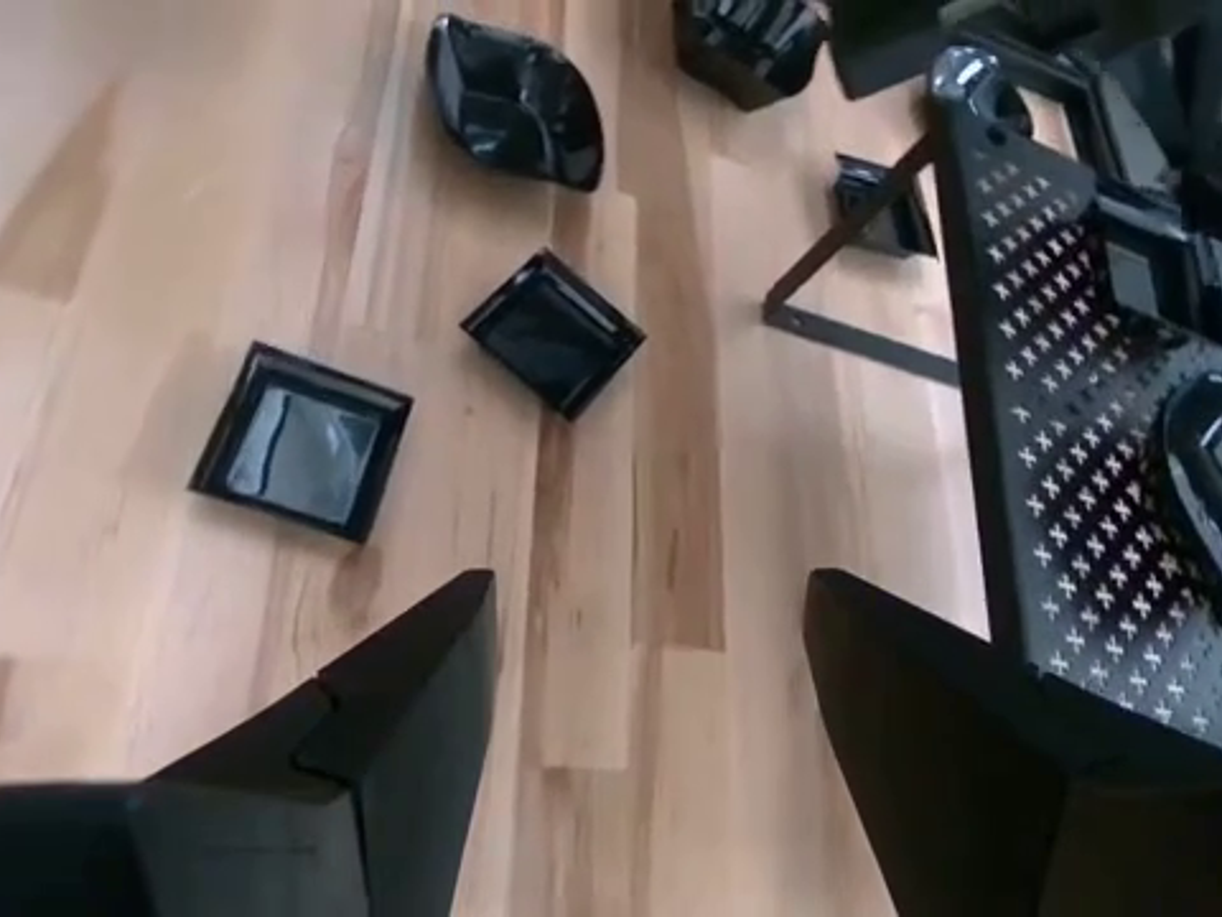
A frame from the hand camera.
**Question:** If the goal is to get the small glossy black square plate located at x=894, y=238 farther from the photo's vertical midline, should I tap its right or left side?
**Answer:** left

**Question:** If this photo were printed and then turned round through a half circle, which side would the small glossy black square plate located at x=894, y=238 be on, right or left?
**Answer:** left

